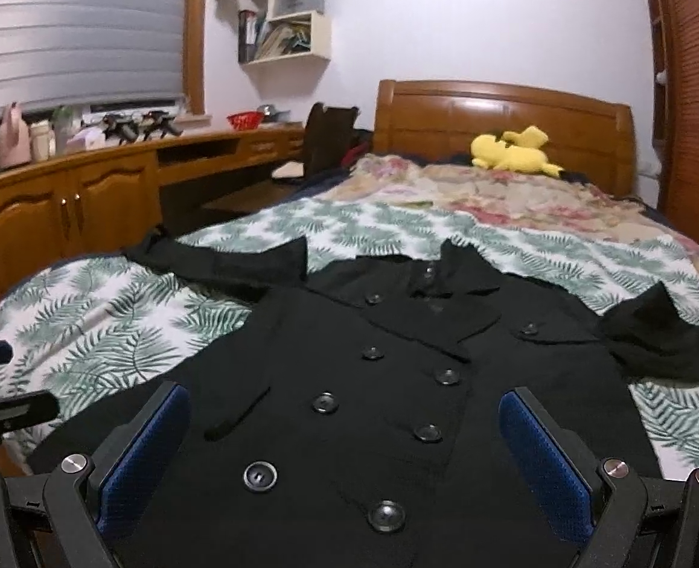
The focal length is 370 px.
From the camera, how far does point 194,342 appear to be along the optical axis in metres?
0.411

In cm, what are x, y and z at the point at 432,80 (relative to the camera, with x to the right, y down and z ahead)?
(46.9, -114.0, 183.1)

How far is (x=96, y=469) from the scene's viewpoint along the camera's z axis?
6.3 centimetres

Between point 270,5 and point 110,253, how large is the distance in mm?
1966

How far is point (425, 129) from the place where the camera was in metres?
1.856

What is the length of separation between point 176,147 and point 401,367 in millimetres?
1385

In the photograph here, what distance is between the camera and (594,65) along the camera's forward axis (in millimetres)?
1423

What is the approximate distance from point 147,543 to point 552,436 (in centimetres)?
22.9

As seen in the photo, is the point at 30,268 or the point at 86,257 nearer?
the point at 86,257

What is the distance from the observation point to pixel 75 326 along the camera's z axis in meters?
0.380

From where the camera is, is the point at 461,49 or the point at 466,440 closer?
the point at 466,440

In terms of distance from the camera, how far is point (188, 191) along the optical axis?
1471 millimetres

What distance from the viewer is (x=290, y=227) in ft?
2.814

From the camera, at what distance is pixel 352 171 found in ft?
5.403

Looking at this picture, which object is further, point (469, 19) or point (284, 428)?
point (469, 19)

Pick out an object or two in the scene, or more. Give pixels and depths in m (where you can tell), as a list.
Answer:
- desk (53, 204): 0.843 m
- wooden headboard (500, 119): 1.687 m
- black double-breasted coat (385, 391): 0.335 m
- floral blanket (506, 198)
- yellow plush toy (512, 149): 1.576 m

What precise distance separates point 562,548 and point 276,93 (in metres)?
2.581

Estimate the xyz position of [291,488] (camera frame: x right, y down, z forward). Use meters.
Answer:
(-0.038, 0.137, 0.221)
